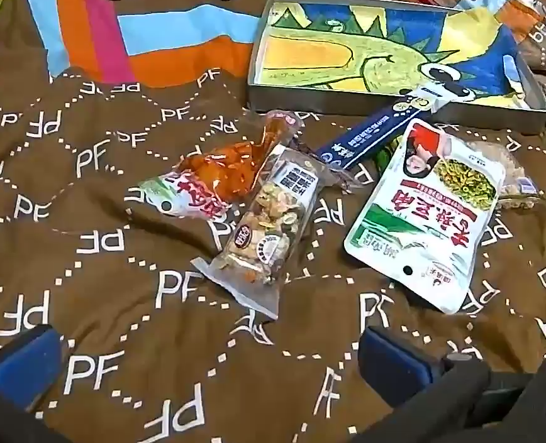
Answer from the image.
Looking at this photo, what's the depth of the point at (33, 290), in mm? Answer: Around 255mm.
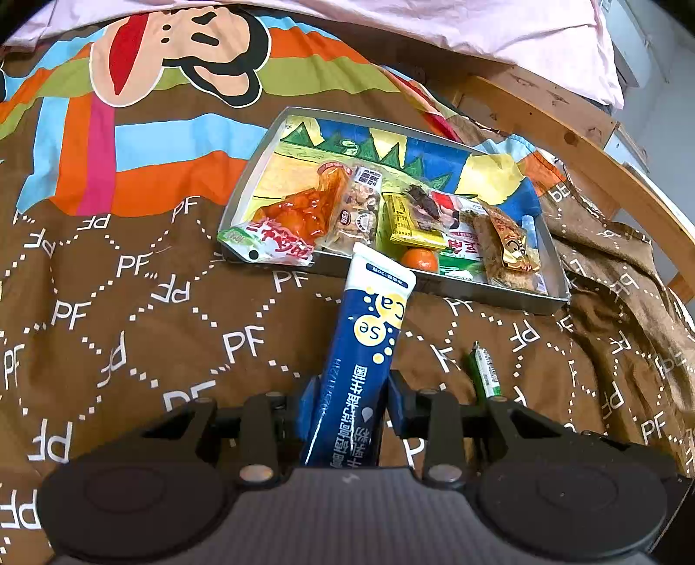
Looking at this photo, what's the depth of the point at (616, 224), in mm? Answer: Around 320mm.
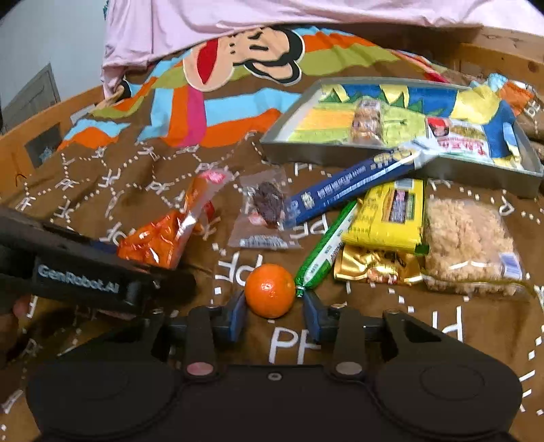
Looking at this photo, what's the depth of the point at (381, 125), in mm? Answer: Around 284mm.
